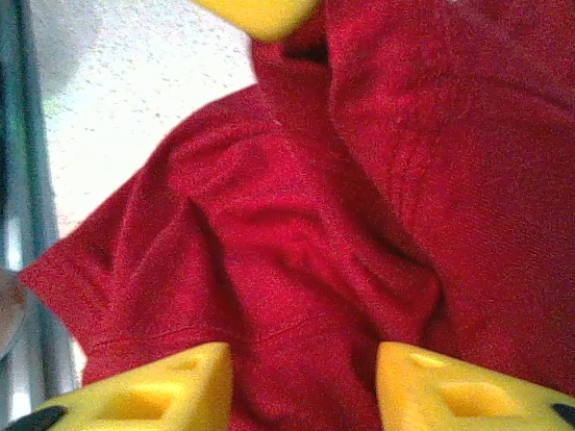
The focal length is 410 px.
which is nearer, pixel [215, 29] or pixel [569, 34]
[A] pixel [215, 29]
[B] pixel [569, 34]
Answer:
[B]
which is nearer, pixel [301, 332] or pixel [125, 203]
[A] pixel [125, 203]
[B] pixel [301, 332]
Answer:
[B]
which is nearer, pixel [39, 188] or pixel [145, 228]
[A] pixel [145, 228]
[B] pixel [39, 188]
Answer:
[A]
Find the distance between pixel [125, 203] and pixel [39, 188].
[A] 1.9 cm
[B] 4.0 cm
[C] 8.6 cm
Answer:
[C]
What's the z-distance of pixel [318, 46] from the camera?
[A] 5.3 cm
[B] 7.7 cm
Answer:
[B]
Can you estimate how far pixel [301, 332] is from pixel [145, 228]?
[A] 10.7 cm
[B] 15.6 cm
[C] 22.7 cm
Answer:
[A]
